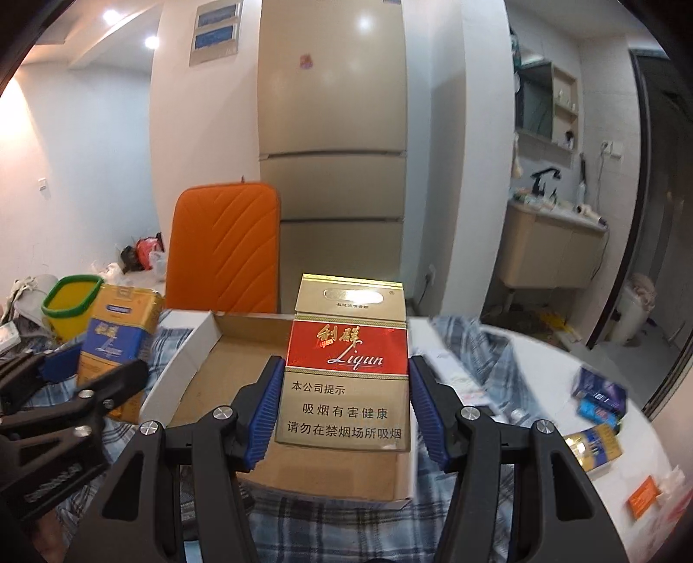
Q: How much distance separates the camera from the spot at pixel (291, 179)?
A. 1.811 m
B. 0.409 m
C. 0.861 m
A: C. 0.861 m
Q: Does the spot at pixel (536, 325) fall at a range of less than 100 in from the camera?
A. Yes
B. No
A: A. Yes
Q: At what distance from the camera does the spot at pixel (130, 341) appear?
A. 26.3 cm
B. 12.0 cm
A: B. 12.0 cm
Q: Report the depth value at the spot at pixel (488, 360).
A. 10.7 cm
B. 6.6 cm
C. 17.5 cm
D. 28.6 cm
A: D. 28.6 cm
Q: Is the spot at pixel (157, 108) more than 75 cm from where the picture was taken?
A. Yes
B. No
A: A. Yes
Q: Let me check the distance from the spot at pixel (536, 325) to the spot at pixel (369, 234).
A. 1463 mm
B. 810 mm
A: A. 1463 mm
